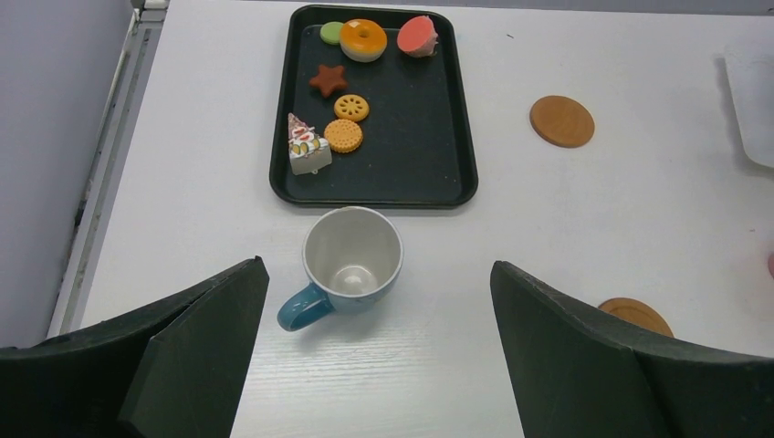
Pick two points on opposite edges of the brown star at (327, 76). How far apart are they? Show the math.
True span ≈ 4.7 cm
Edge pixels: (317, 68), (342, 90)
Apparent span = √((342 - 317)² + (90 - 68)²) = 33 px
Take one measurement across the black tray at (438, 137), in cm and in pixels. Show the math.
True span ≈ 24.2 cm
Edge pixels: (278, 105), (466, 110)
Apparent span = √((466 - 278)² + (110 - 105)²) = 188 px
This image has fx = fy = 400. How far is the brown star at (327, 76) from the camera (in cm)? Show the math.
Depth = focal length · true span / apparent span = 400 · 4.7 / 33 = 57.0 cm
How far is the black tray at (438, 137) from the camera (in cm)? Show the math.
Depth = focal length · true span / apparent span = 400 · 24.2 / 188 = 51.5 cm
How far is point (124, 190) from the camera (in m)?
0.44
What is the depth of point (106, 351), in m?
0.07
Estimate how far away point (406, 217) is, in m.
0.46
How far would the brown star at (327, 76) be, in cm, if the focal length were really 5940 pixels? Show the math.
Depth = focal length · true span / apparent span = 5940 · 4.7 / 33 = 846.0 cm
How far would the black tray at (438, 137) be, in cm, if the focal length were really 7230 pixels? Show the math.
Depth = focal length · true span / apparent span = 7230 · 24.2 / 188 = 930.7 cm
